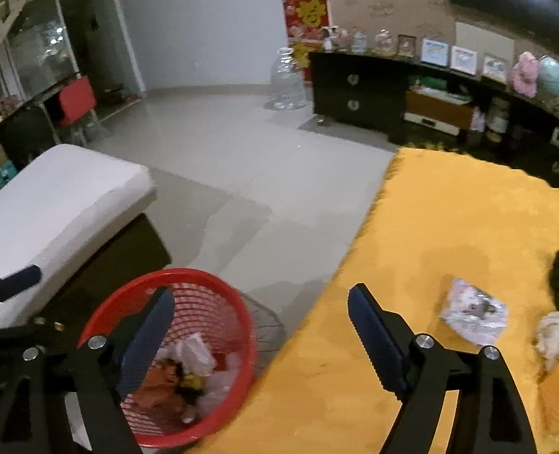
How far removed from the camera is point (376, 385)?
18.4cm

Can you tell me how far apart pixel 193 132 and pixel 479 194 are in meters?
1.671

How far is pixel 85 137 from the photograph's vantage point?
2027 millimetres

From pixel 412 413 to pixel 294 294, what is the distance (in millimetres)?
667

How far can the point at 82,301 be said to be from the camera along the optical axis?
1.407 feet

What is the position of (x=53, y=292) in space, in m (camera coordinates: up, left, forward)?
(-0.131, 0.430, 0.351)

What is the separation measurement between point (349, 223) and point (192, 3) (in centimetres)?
237.5

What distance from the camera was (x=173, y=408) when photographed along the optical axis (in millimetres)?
261

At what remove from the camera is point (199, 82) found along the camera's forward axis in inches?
91.92

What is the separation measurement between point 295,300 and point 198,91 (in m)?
2.499

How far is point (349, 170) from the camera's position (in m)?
1.073

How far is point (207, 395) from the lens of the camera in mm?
276

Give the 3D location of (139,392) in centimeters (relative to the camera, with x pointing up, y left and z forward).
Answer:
(-20.0, 16.2, 23.3)

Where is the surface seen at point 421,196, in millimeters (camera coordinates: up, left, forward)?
(43, -210, 343)

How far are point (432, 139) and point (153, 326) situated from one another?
1.366 metres

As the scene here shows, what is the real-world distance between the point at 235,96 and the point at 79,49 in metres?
3.862

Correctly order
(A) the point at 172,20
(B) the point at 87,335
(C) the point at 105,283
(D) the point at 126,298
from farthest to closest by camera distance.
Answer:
1. (A) the point at 172,20
2. (C) the point at 105,283
3. (D) the point at 126,298
4. (B) the point at 87,335

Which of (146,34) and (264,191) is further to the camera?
(146,34)

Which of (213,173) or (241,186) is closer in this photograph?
(241,186)

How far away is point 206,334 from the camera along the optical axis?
0.345 meters

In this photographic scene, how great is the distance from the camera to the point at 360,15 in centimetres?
114.9

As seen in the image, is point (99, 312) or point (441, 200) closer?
point (99, 312)

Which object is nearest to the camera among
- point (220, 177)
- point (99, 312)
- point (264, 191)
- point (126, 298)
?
point (99, 312)
